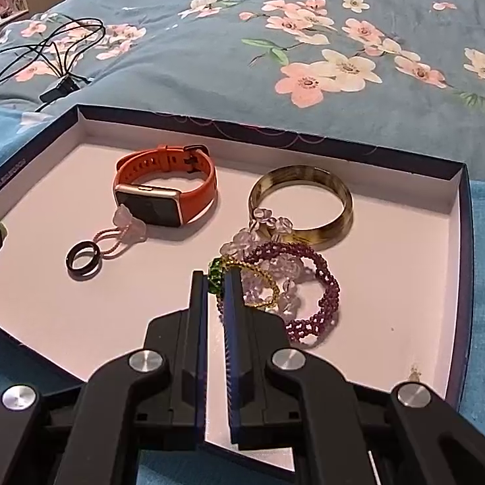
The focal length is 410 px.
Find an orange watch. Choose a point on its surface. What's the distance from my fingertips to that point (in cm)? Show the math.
Where the fingertips would meet: pixel (214, 295), depth ≈ 12.9 cm
Orange watch: pixel (156, 204), depth ≈ 23.5 cm
Ahead = object depth - fingertip depth = 23.5 - 12.9 = 10.6 cm
Right of the fingertips ≈ -3.3 cm
Down from the fingertips ≈ -2.4 cm
Straight-line distance = √(ahead² + right² + down²) = √(10.6² + (-3.3)² + (-2.4)²) = 11.4 cm
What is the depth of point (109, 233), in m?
0.243
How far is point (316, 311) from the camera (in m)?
0.186
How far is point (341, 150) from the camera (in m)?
0.243
